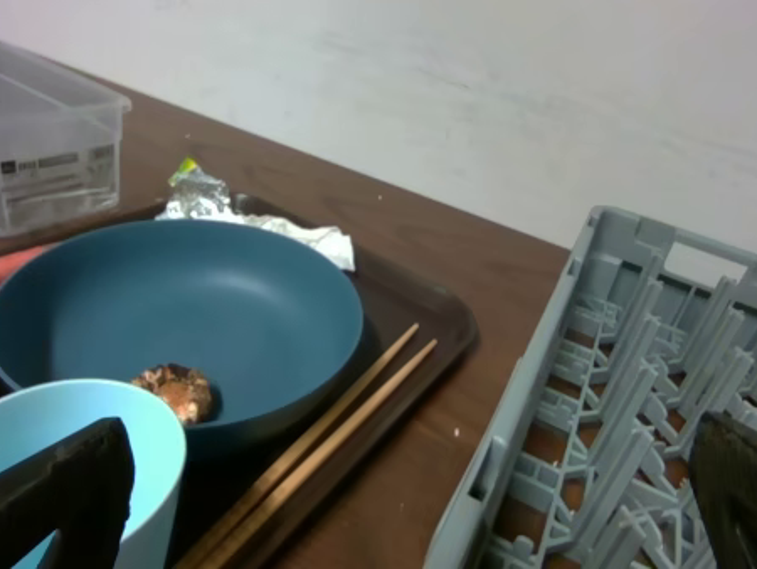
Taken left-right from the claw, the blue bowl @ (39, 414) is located 139 mm to the left.
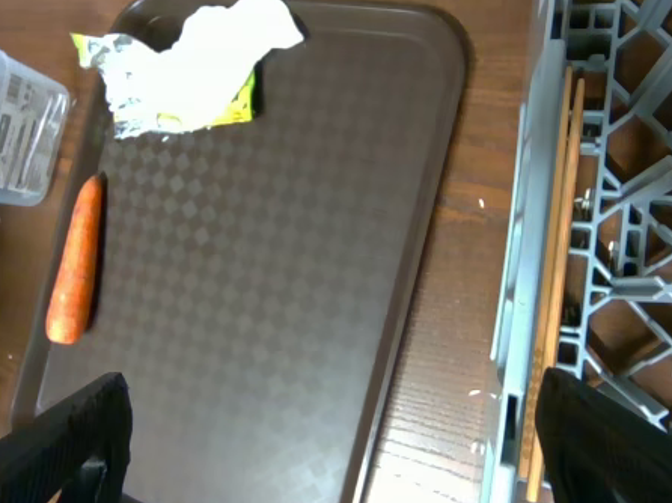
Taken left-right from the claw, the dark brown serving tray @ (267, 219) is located 51 mm to the left.
